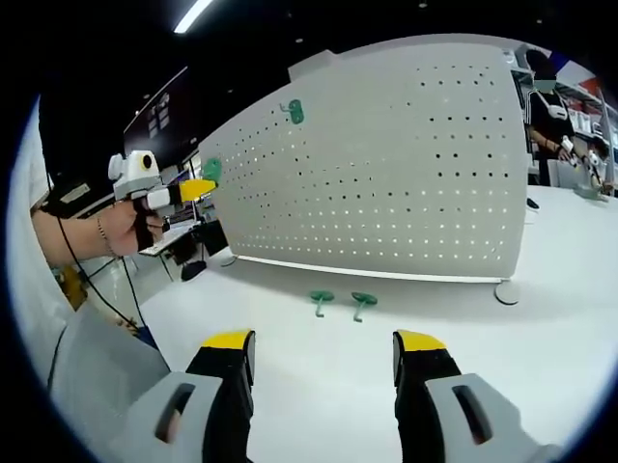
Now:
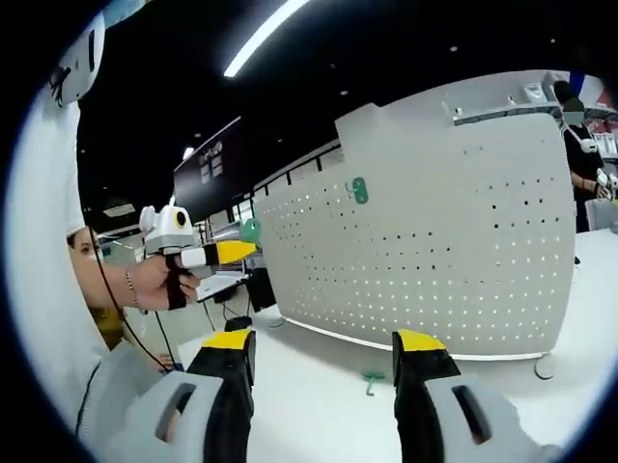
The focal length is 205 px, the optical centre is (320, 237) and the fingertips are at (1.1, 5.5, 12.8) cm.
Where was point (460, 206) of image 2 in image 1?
[400, 134]
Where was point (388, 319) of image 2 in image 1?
[335, 250]
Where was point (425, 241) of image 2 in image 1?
[366, 171]
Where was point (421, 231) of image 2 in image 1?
[362, 160]
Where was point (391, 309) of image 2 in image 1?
[336, 239]
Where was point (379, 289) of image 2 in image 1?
[323, 220]
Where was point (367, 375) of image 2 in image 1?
[315, 297]
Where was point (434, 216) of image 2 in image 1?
[373, 143]
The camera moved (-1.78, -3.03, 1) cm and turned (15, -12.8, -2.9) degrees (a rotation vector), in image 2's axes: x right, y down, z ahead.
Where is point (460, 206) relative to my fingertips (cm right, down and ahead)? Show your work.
Same point in image 1: (400, 134)
Lens distortion: too large to triangulate
Depth ≈ 23.0 cm
Right of the camera ≈ 19.1 cm
Down from the camera ≈ -4.2 cm
Offset = (right, down, depth) - fingertips = (19.1, -4.2, 23.0) - (1.1, 5.5, 12.8) = (18.0, -9.7, 10.2) cm
Between the fingers? no
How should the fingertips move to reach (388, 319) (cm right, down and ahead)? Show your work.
Same point in image 1: (335, 250)
Lens distortion: too large to triangulate
Depth ≈ 34.6 cm
Right of the camera ≈ 12.8 cm
Down from the camera ≈ 15.5 cm
Offset = (right, down, depth) - fingertips = (12.8, 15.5, 34.6) - (1.1, 5.5, 12.8) = (11.7, 10.0, 21.8) cm
Between the fingers? no
